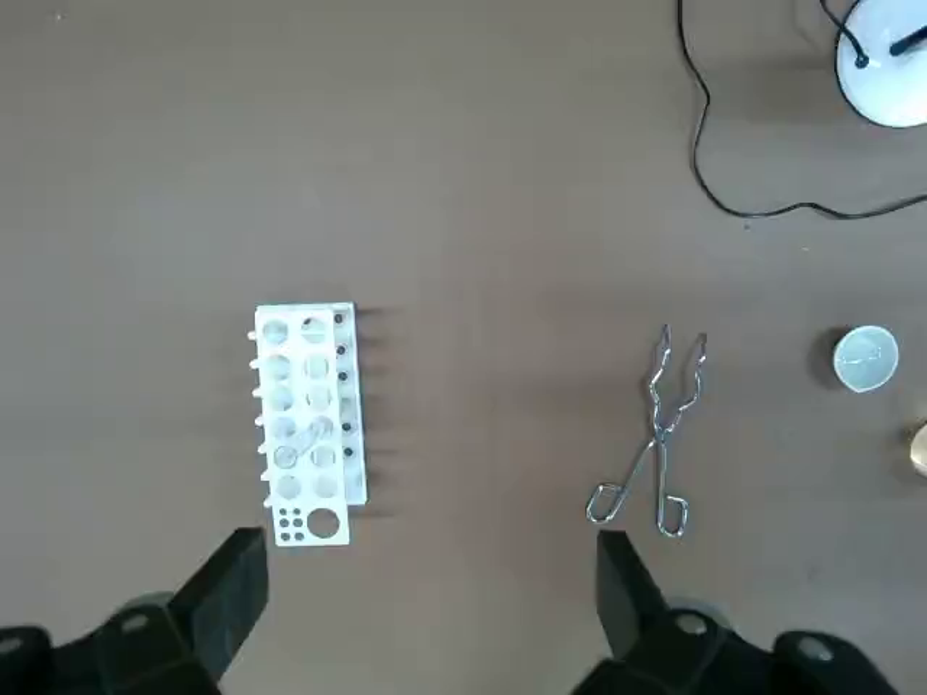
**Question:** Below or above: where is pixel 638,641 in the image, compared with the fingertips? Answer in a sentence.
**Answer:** In the image, pixel 638,641 is below the fingertips.

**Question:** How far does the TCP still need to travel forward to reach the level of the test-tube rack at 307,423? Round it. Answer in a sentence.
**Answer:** The axial distance from the jaws to the test-tube rack at 307,423 is 35 cm.

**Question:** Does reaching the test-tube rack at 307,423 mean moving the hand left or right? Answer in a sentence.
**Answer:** The side of the gripper that the test-tube rack at 307,423 is on is the left.

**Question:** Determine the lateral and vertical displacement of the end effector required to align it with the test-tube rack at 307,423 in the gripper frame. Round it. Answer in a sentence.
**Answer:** The in-plane displacement from the gripper axis to the test-tube rack at 307,423 amounts to 14 cm left and 6 cm down.

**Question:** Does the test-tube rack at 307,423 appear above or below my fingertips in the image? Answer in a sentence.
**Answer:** In the image, the test-tube rack at 307,423 is above the fingertips.

